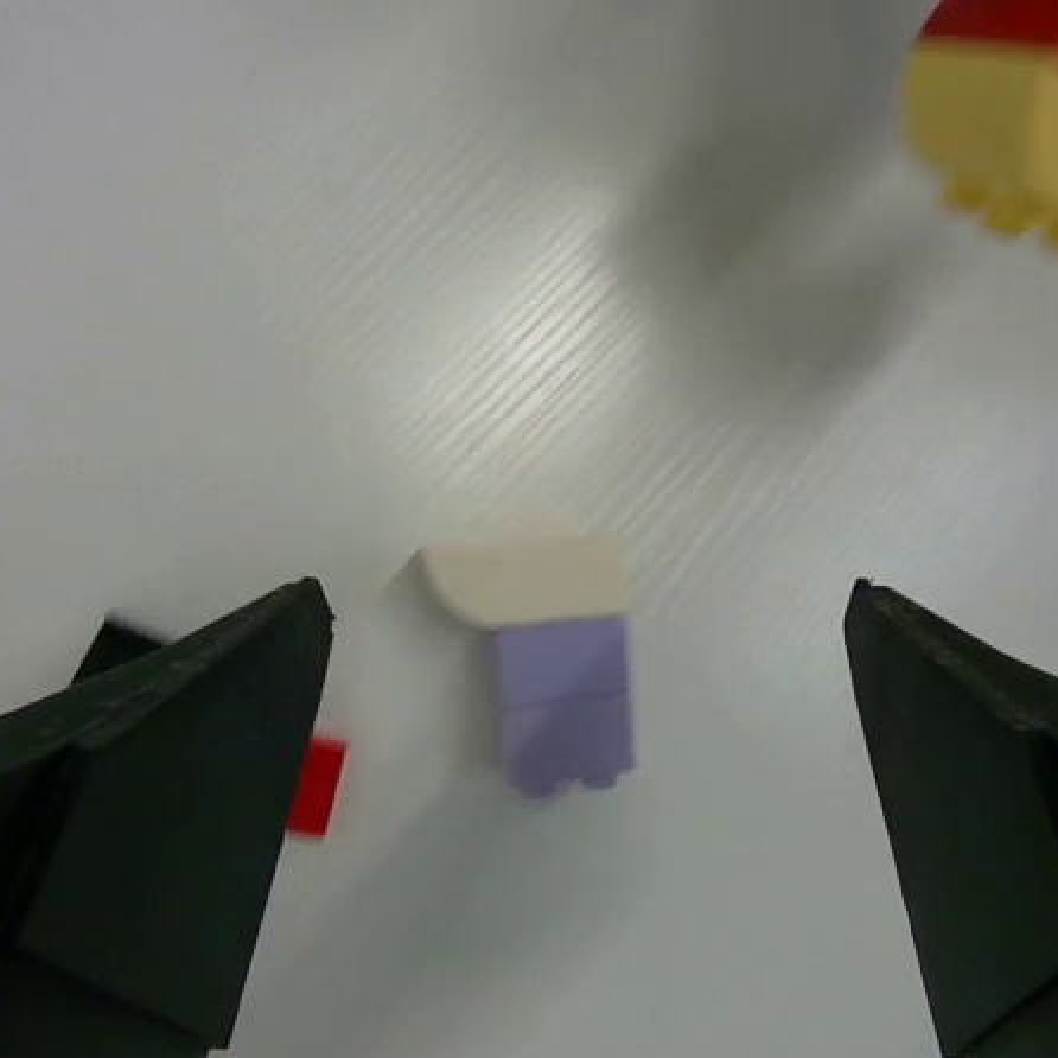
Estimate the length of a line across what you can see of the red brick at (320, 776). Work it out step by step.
Real size ≈ 2.4 cm
Endpoints: (305, 835), (331, 739)
Apparent size = √((331 - 305)² + (835 - 739)²) = 99 px
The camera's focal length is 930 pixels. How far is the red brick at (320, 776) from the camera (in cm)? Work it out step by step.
Distance = focal length × real size / apparent size = 930 × 2.4 / 99 = 22.5 cm
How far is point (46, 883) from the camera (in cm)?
7.8
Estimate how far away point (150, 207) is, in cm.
23.6
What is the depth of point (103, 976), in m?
0.086
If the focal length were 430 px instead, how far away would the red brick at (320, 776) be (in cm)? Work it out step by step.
Distance = focal length × real size / apparent size = 430 × 2.4 / 99 = 10.4 cm
